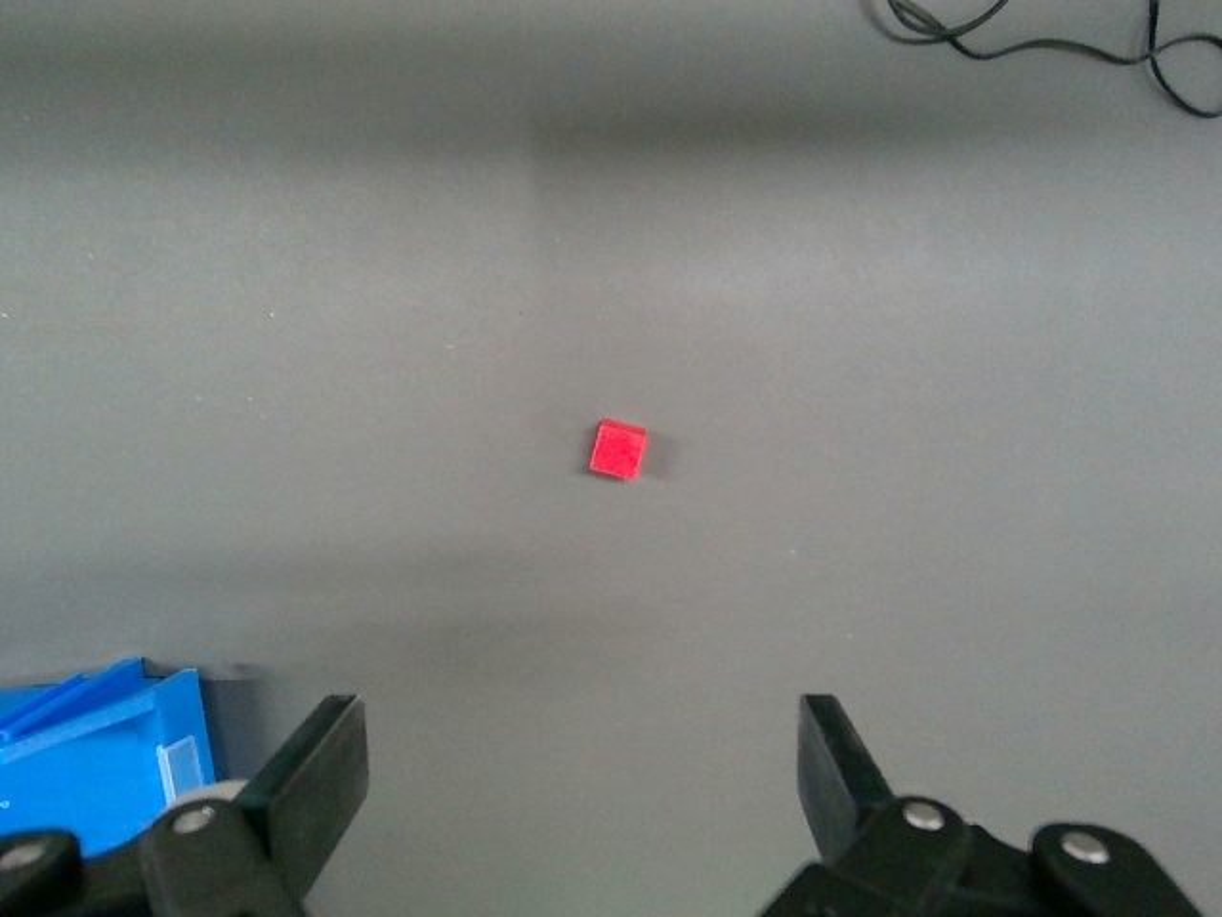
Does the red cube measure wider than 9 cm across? No
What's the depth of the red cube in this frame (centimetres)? 58.6 cm
